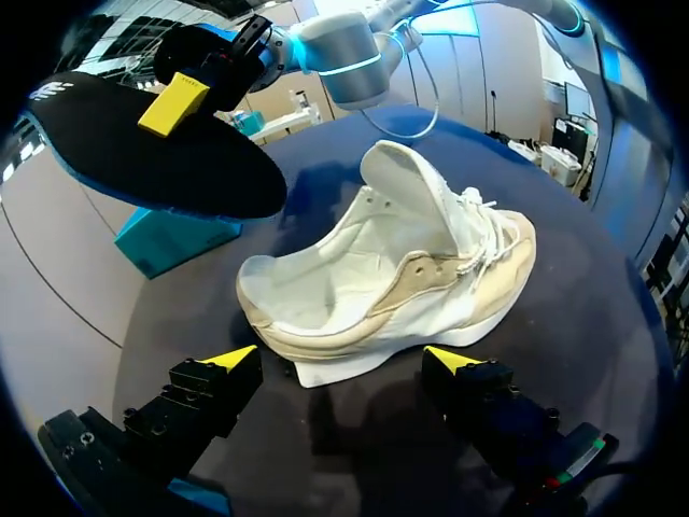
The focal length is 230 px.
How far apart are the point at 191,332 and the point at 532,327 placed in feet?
1.41

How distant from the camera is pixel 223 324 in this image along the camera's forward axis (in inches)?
10.53

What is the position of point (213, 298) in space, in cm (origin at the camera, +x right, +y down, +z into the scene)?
(-19.6, 5.3, 30.5)

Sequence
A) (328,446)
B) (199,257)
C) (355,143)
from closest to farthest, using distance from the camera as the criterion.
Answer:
(328,446) < (199,257) < (355,143)

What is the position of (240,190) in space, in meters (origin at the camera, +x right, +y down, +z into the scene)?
(-0.049, -0.036, 0.098)

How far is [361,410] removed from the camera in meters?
0.17

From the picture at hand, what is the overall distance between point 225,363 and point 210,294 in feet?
0.95

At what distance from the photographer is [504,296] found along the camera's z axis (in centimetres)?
15.9

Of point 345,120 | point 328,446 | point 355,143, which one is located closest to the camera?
point 328,446

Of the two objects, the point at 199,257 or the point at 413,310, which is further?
the point at 199,257

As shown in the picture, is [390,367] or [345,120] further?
[345,120]

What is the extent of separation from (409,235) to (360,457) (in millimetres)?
190

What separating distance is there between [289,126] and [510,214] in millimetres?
1755

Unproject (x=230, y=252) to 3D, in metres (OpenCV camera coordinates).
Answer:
(-0.198, -0.021, 0.370)

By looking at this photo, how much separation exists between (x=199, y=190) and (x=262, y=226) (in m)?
0.33

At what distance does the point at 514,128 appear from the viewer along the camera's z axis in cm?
168.2

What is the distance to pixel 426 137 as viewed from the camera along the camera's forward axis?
0.49m

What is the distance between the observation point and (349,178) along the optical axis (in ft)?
1.40

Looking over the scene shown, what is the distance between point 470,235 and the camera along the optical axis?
0.439 ft

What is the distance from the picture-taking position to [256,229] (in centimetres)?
39.1

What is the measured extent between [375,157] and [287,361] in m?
0.20

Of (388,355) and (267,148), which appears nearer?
(388,355)

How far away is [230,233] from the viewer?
38.4cm
